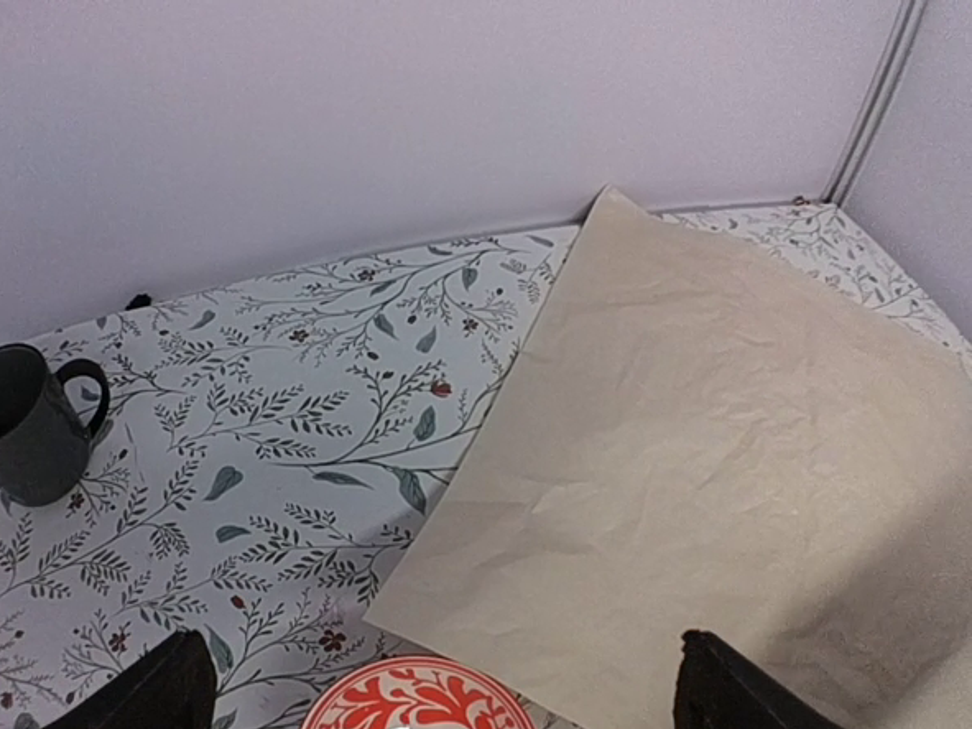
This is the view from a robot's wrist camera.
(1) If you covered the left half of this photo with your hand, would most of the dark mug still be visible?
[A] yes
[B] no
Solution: [B] no
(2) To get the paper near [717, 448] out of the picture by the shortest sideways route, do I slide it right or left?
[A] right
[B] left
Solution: [A] right
